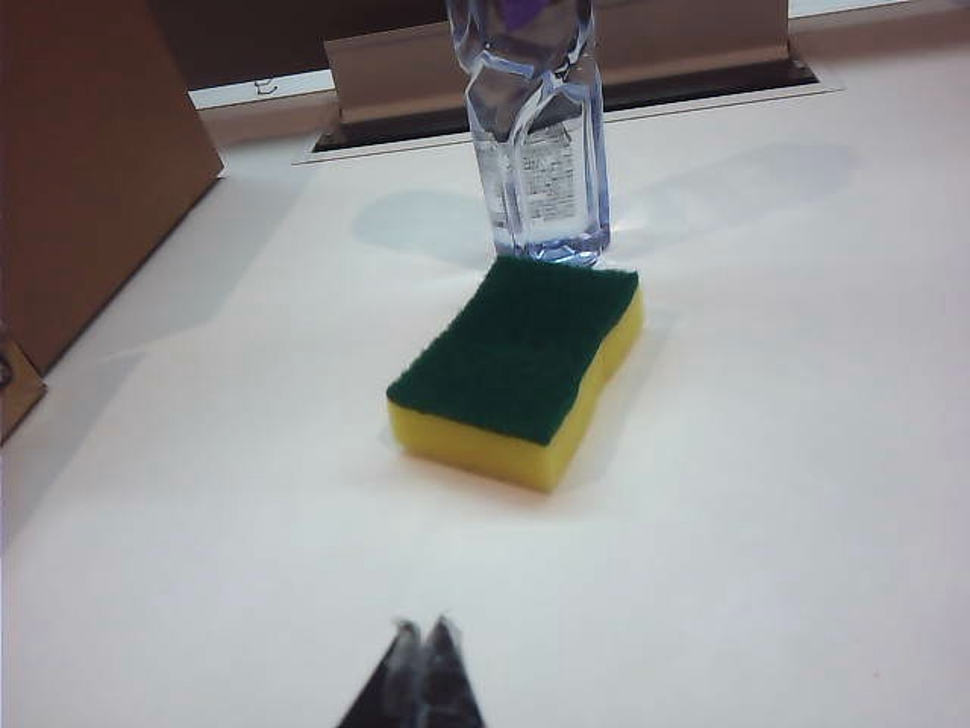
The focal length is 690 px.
[INFO] true width of the sponge at (x=496, y=401): 7 centimeters
